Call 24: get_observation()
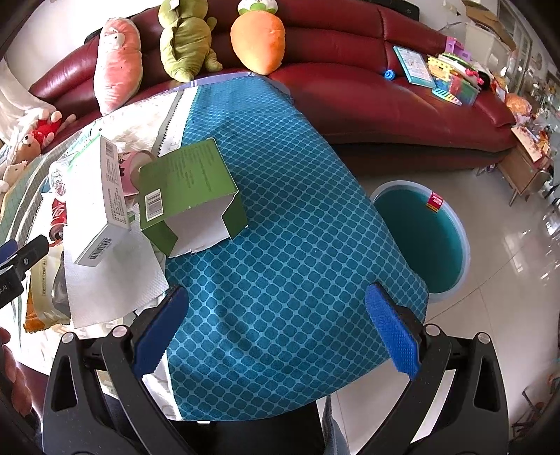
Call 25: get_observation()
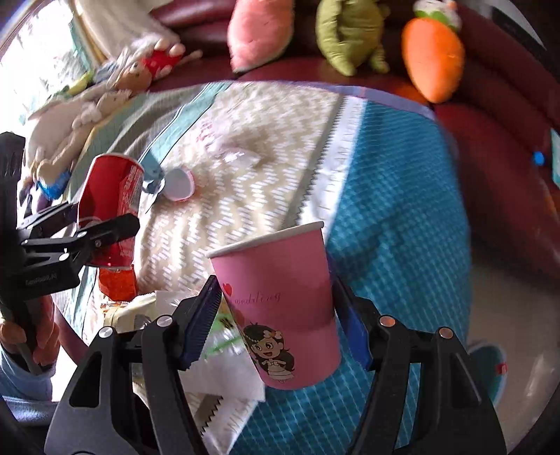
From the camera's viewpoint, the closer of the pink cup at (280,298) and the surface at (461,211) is the pink cup at (280,298).
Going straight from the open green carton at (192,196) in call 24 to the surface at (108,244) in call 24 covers 0.10 meters.
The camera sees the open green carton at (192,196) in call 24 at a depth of 0.18 meters.
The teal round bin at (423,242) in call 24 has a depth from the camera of 0.40 meters.
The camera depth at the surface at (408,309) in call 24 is 0.08 meters.
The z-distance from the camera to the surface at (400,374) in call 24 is 0.50 meters.
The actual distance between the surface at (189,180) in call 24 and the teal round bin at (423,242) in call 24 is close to 0.47 meters.
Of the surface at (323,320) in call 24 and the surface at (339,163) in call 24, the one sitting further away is the surface at (339,163) in call 24.
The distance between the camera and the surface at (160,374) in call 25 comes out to 0.05 meters.
